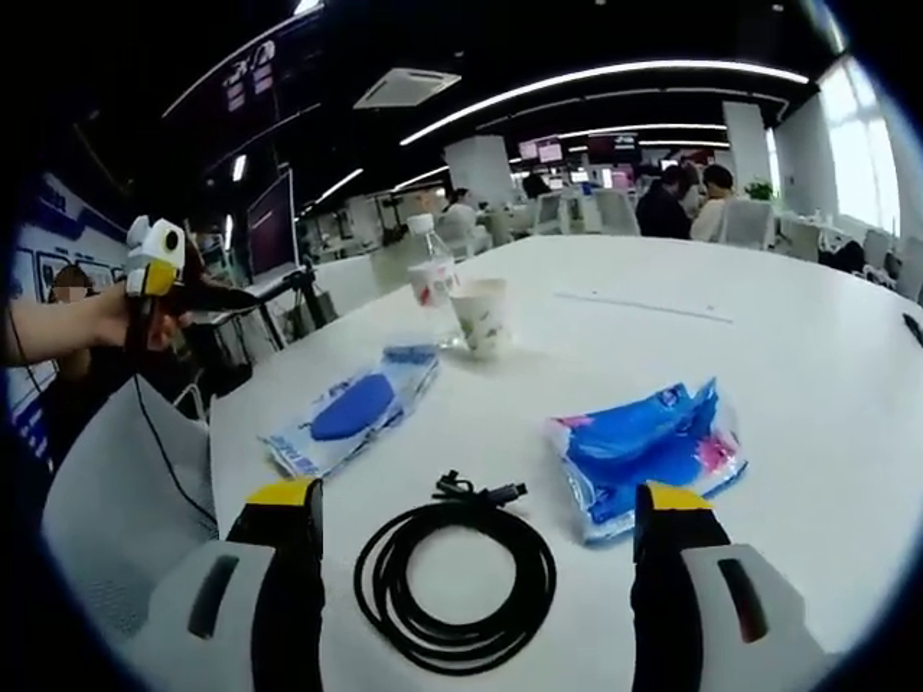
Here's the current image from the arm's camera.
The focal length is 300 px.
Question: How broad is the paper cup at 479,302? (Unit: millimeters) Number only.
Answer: 53

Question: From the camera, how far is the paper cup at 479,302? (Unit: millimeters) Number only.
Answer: 316

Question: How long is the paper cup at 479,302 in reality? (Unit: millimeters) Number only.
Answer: 91

